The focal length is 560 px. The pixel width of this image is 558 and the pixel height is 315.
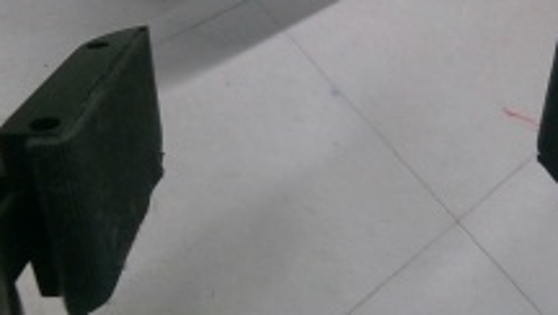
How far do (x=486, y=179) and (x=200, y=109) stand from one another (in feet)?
0.270

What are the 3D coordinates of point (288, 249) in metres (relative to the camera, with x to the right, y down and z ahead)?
(0.003, 0.022, 0.141)

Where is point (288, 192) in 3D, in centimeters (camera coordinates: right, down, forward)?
(0.3, 0.9, 14.8)

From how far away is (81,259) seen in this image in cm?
8.0

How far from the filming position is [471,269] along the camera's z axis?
0.142m

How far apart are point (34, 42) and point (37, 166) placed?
0.337ft

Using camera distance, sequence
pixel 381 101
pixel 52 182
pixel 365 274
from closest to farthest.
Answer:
pixel 52 182
pixel 365 274
pixel 381 101

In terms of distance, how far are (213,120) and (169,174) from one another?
0.77 inches

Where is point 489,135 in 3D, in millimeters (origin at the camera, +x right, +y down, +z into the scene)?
(62, -6, 160)

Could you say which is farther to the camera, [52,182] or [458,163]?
[458,163]

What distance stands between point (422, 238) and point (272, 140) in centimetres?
4.8

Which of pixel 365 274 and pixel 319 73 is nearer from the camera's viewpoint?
pixel 365 274

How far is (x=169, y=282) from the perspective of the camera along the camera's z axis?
0.135 metres

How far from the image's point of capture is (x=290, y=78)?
0.164 meters

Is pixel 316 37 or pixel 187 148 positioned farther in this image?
pixel 316 37

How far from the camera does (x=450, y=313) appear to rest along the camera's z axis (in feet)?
0.447

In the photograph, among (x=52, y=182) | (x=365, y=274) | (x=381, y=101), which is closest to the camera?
(x=52, y=182)

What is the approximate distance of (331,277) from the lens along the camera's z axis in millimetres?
138

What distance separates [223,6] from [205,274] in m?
0.084

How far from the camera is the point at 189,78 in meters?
0.161

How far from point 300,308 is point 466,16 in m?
0.110

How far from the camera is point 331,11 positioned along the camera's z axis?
177mm

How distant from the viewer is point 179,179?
147 mm
